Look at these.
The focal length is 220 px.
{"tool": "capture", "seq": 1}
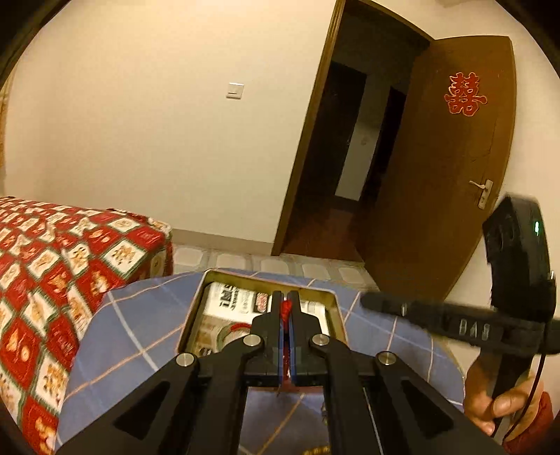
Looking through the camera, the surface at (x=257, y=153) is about 48 inches away.
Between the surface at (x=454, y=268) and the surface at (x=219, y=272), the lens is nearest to the surface at (x=219, y=272).
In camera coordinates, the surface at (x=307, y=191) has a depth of 119 inches.
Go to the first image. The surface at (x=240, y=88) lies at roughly 39 inches from the camera.
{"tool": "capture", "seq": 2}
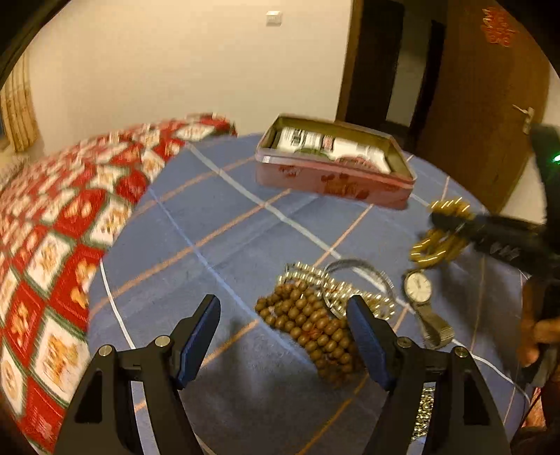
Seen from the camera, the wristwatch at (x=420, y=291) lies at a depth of 6 inches.
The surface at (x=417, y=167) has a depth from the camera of 13 inches.
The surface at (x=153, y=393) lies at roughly 2 inches from the camera.
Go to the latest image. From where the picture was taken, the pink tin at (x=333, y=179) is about 9 inches away.
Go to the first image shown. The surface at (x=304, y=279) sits 16 inches from the camera.
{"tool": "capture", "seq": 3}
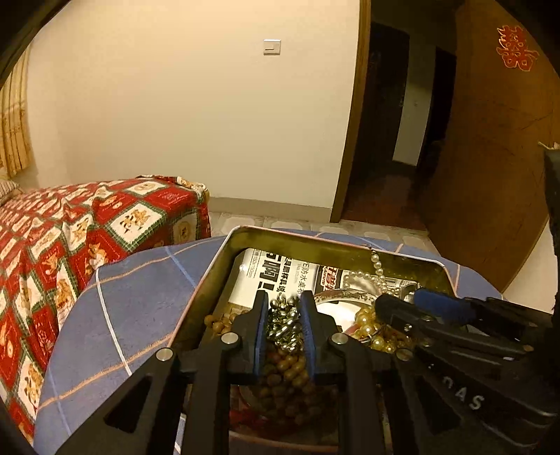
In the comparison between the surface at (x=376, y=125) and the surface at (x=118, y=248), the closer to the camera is the surface at (x=118, y=248).
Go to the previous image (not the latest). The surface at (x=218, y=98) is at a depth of 45 inches.
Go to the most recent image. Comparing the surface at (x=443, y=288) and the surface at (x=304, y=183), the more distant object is the surface at (x=304, y=183).
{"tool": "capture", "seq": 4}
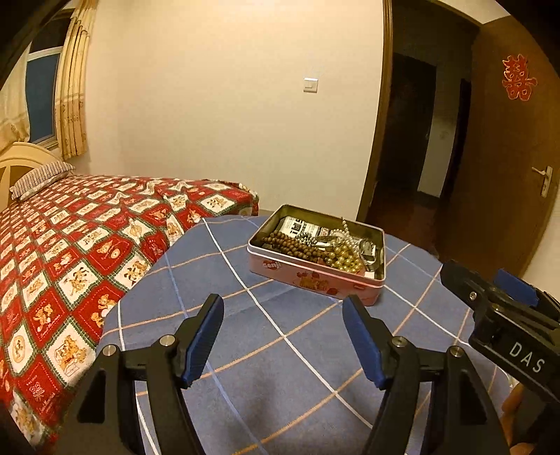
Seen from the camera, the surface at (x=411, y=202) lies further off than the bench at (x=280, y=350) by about 94 inches.
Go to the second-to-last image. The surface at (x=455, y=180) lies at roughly 42 inches from the camera.
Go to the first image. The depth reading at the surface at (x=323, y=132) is 105 inches.
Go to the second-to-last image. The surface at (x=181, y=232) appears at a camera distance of 14 inches.
